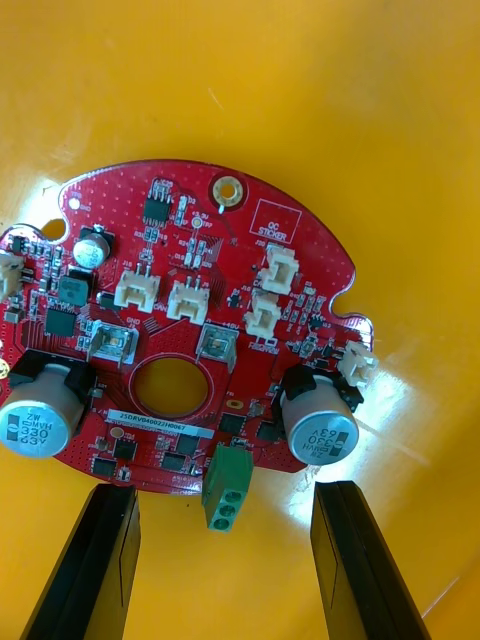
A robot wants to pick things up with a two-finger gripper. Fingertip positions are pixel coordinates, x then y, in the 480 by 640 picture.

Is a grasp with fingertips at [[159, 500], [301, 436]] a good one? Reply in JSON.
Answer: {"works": false, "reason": "blocked"}

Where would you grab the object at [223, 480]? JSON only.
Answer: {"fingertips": [[167, 463], [275, 488]]}

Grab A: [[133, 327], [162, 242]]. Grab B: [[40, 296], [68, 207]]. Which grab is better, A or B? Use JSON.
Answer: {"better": "A", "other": "misses"}

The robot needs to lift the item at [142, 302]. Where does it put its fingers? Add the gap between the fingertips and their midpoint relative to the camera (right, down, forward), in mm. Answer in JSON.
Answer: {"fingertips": [[153, 348], [180, 232]], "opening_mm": 28, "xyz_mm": [-14, -4, 86]}

